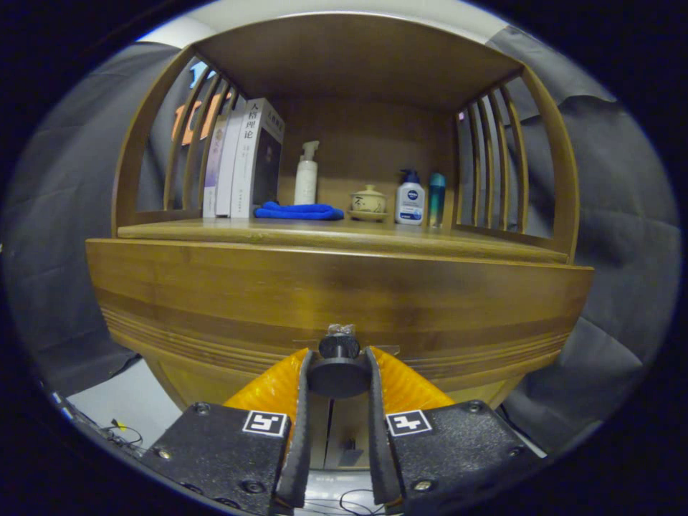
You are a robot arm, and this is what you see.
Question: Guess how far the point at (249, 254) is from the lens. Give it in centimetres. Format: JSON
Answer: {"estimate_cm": 14.4}

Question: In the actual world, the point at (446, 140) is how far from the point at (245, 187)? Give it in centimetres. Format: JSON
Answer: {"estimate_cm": 48.1}

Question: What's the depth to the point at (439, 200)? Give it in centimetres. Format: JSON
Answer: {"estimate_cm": 47.8}

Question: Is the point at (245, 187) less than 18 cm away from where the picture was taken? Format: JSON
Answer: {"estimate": false}

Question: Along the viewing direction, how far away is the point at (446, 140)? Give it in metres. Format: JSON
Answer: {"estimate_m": 0.462}

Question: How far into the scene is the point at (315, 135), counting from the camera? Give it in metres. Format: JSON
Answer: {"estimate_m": 0.465}

